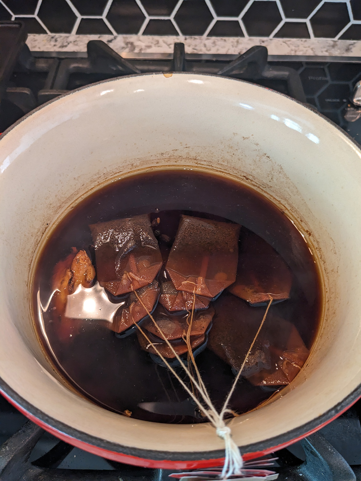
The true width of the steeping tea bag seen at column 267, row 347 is 0.044 m.
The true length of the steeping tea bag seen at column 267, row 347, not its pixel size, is 0.068 m.
